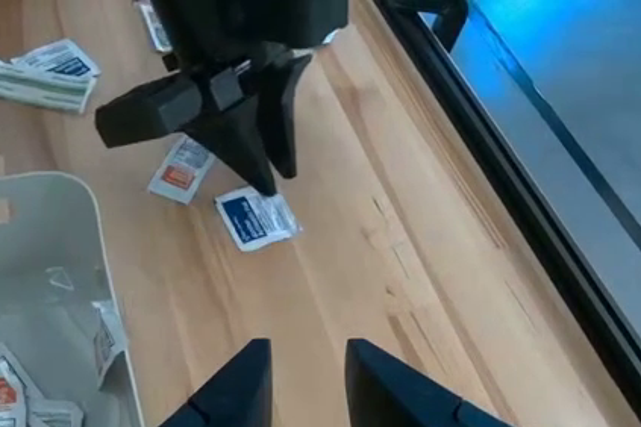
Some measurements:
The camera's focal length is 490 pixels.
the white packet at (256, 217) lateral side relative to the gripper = left
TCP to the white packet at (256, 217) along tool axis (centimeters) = 24.7
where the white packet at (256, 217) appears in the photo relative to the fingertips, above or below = above
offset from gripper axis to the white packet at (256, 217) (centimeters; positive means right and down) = -1.9, 3.1
